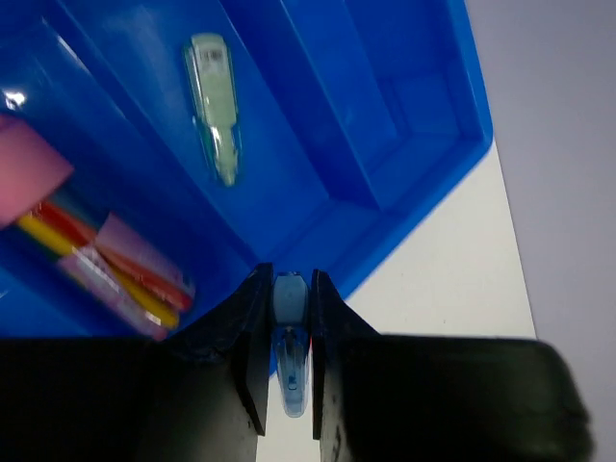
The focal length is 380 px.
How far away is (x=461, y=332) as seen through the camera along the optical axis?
45.3 cm

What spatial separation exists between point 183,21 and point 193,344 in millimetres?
194

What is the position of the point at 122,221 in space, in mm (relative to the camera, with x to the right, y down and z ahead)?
(-93, -6, 189)

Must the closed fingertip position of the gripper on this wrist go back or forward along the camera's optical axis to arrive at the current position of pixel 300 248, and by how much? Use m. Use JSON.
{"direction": "forward", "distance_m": 0.110}

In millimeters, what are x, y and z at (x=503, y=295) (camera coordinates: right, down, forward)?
(254, 78, 487)

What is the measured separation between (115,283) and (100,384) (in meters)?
0.17

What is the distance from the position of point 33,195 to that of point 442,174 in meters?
0.22

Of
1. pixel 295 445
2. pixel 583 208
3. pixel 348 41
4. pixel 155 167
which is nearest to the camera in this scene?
pixel 155 167

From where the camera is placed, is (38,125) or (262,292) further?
(38,125)

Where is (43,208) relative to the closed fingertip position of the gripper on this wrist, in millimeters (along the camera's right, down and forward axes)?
(-107, -28, 10)

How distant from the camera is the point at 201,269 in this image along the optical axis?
0.809 ft

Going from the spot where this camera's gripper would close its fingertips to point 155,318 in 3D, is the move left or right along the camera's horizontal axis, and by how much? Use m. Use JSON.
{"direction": "left", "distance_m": 0.073}

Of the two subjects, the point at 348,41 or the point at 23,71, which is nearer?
the point at 23,71

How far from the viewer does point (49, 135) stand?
0.607 feet

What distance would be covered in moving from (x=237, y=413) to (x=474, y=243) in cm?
40.5

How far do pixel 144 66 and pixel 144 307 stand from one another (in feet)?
0.41

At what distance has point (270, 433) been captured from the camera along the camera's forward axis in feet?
1.07

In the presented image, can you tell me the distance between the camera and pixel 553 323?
1.729 ft

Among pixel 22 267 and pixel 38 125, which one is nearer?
pixel 22 267

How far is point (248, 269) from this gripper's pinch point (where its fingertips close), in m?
0.12

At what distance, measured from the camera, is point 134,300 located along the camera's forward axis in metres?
0.19

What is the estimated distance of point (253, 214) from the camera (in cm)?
25.7

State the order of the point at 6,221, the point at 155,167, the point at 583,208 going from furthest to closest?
the point at 583,208, the point at 155,167, the point at 6,221

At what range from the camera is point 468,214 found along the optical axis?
400 mm

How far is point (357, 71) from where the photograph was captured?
0.893 feet

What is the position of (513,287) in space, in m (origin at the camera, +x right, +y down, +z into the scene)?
(0.272, 0.070, 0.496)

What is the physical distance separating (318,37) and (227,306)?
21.3cm
